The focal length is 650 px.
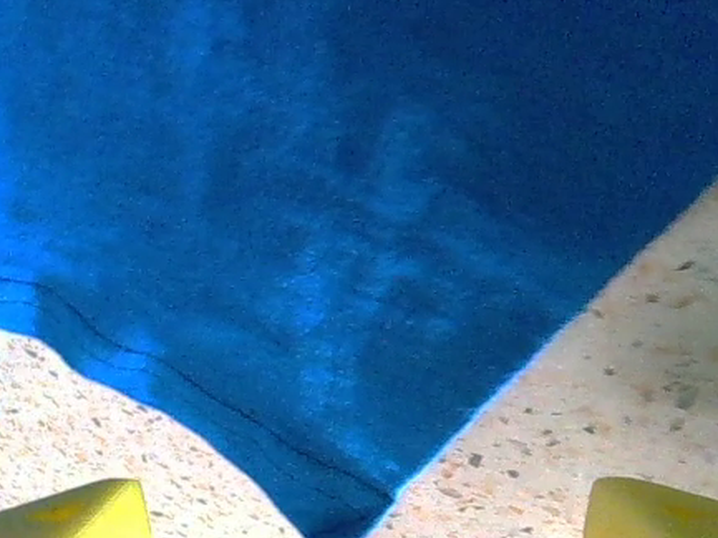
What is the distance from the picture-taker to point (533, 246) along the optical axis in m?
0.091

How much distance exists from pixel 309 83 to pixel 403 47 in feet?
0.048

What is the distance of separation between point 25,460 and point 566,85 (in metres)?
0.198

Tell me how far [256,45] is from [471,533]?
0.108 m

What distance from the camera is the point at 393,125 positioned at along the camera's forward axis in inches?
3.48

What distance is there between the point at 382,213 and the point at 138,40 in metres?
0.043

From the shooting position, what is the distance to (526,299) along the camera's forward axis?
0.315ft

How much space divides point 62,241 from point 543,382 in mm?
92

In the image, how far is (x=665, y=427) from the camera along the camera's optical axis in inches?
4.09

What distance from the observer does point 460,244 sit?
95 mm

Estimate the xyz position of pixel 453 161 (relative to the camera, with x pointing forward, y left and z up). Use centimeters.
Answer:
(8.8, -1.3, 1.5)

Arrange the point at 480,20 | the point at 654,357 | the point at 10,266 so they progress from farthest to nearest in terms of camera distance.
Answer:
the point at 10,266
the point at 654,357
the point at 480,20

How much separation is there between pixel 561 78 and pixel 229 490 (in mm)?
132

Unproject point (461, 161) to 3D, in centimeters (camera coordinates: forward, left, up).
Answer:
(8.8, -1.4, 1.4)

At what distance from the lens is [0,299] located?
139 mm

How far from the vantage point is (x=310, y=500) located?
14.3 cm

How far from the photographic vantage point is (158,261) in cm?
11.9

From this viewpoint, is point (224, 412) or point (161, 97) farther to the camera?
point (224, 412)

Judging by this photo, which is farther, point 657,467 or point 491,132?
point 657,467

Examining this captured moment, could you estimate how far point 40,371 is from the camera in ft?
0.548

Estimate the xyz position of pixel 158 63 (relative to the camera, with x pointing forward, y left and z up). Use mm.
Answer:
(95, 29, 30)

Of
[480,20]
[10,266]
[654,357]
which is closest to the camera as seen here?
[480,20]

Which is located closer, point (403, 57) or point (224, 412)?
point (403, 57)
